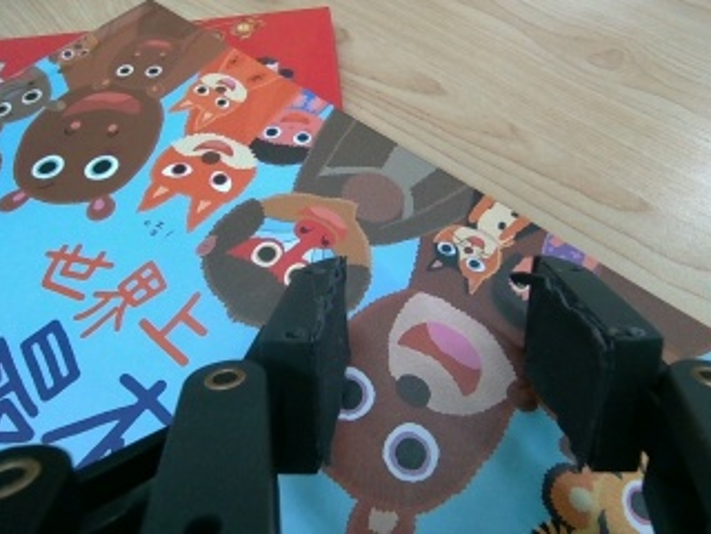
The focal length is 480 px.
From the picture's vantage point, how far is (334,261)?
0.09 m

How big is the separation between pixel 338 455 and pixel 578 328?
56mm

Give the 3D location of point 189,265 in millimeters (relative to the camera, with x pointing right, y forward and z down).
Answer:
(-41, 126, 0)

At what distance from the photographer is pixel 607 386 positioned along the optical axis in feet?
0.21

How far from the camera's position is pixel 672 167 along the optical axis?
154 millimetres

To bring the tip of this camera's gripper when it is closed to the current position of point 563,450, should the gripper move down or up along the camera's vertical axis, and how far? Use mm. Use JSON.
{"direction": "down", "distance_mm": 31}

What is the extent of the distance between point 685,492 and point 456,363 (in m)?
0.05

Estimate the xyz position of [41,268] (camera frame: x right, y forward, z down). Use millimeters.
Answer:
(-80, 130, 0)

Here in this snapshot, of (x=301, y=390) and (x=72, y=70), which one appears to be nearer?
(x=301, y=390)

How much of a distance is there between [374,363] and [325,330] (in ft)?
0.12

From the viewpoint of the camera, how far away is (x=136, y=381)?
112 millimetres

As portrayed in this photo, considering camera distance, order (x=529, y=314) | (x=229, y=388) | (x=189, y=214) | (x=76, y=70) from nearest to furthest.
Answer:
(x=229, y=388) < (x=529, y=314) < (x=189, y=214) < (x=76, y=70)

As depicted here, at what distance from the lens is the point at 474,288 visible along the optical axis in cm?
11.5

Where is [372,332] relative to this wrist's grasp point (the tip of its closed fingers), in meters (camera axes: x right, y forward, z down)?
(-0.015, 0.001, 0.009)

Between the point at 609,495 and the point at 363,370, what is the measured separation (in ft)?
0.18

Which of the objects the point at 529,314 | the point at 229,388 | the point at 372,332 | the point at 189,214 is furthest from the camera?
the point at 189,214

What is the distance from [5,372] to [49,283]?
2.3 centimetres

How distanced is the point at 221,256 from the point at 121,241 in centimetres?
2.8

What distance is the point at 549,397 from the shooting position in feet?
0.27

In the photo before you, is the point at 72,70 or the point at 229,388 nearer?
the point at 229,388

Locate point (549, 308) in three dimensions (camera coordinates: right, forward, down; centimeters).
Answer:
(3.3, 7.8, 0.7)

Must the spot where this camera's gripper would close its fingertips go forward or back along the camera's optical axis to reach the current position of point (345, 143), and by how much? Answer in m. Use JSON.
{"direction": "forward", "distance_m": 0.032}

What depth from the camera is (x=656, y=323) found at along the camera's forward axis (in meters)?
0.10

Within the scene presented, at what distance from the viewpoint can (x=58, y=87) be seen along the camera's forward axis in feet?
0.54

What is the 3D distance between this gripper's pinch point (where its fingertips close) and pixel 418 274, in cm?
1.0

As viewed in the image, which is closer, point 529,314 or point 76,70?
point 529,314

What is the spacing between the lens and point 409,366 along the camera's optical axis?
10.7 centimetres
